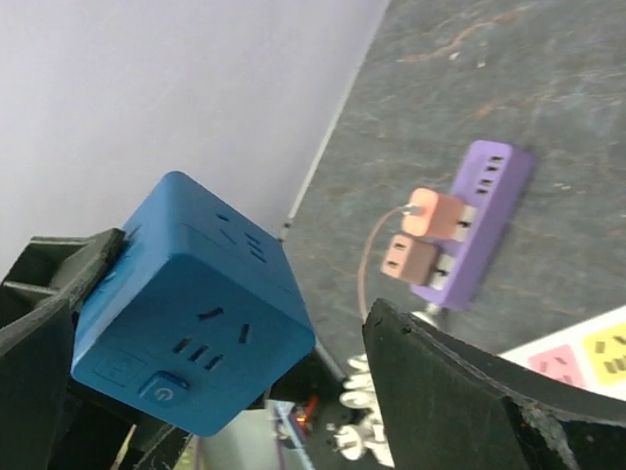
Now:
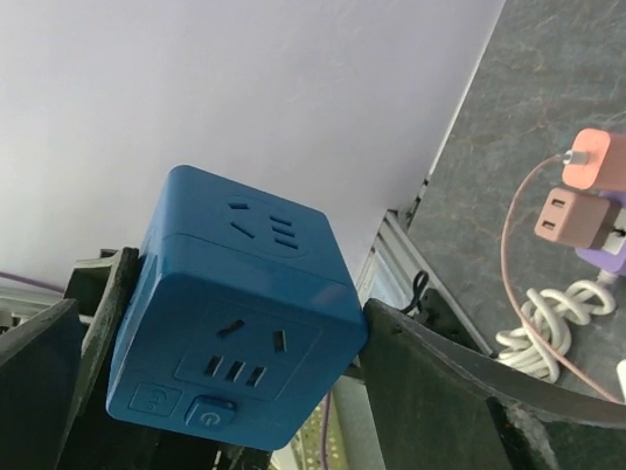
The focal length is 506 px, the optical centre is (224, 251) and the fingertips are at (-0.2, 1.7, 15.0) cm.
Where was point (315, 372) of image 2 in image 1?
[263, 368]
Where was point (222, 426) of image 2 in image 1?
[171, 403]
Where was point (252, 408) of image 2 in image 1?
[201, 392]
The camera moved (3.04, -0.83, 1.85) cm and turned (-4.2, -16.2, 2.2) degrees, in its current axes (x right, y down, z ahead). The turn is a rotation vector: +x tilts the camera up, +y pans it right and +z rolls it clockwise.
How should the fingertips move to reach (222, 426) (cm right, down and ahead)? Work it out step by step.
Same point in image 1: (171, 403)
Lens distortion: small
With the camera's turn undone = (171, 403) rotated by (4.2, 16.2, -2.2) degrees = (320, 364)
Parallax in x = 320 - 222 = 98 px
Pixels from centre = 320 - 224 = 96 px
Depth = (focal length · move right - pixels from centre · move ahead) / parallax = (506 · 3.04 - 96 · 1.85) / 98 = (1538.24 - 177.6) / 98 = 1360.64 / 98 = 13.9 cm
Right of the camera = (x - centre x) · depth / focal length = (222 - 224) · 13.9 / 506 = -0.1 cm
Down from the camera = (y - centre y) · depth / focal length = (426 - 251) · 13.9 / 506 = 4.8 cm
From the fingertips = (right, down, depth) - fingertips = (-0.1, 4.8, 13.9) - (-0.2, 1.7, 15.0) = (0.1, 3.1, -1.1) cm
Between the fingers? maybe
